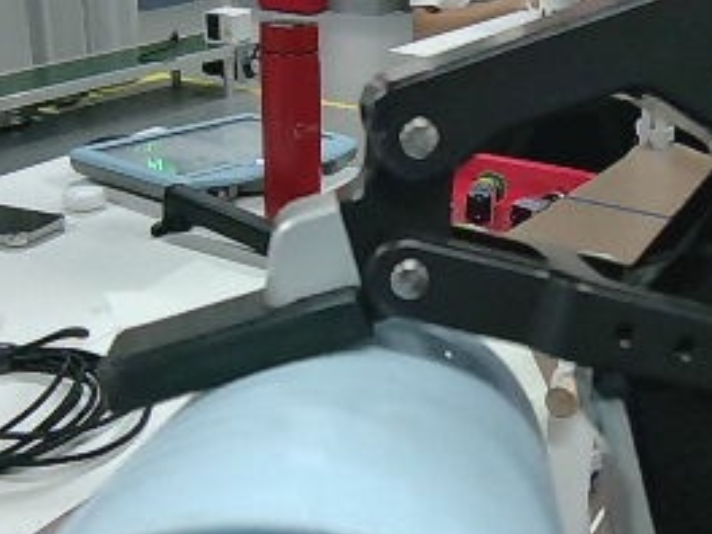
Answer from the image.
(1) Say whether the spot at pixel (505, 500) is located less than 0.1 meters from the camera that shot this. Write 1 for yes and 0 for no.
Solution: 0
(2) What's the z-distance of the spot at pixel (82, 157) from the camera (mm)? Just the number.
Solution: 1526
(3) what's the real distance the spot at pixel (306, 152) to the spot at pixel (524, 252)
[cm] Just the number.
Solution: 119.8
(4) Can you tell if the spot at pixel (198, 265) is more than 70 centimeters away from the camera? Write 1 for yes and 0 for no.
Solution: 1
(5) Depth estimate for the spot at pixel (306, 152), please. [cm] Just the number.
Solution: 136.9
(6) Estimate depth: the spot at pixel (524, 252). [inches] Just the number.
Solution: 7.0
